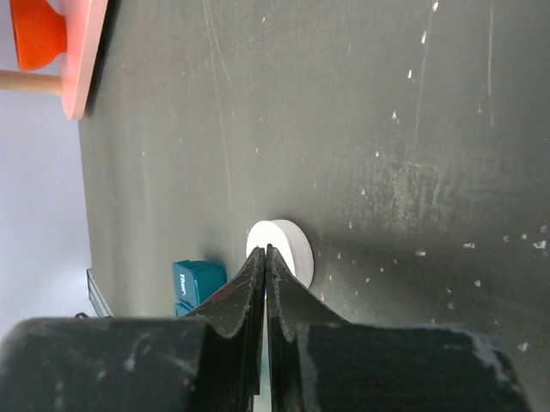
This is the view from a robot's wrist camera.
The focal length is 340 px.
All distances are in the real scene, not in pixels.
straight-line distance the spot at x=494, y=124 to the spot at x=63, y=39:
55.8 cm.
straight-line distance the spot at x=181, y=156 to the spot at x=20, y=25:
33.7 cm.
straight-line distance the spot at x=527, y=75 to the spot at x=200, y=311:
10.0 cm.
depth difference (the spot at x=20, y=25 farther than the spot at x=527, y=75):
32.6 cm.
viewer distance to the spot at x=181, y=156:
26.3 cm.
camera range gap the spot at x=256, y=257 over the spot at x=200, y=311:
4.7 cm.
